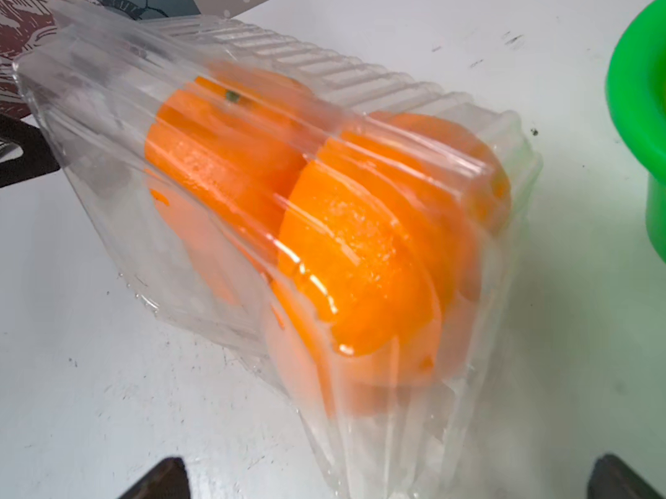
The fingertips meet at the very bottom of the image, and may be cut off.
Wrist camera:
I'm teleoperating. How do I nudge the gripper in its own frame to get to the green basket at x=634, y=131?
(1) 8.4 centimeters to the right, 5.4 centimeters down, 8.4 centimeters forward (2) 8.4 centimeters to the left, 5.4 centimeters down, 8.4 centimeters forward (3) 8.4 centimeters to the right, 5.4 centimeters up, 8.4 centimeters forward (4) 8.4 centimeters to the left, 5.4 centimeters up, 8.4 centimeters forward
3
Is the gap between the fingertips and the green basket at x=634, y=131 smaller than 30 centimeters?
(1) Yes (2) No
1
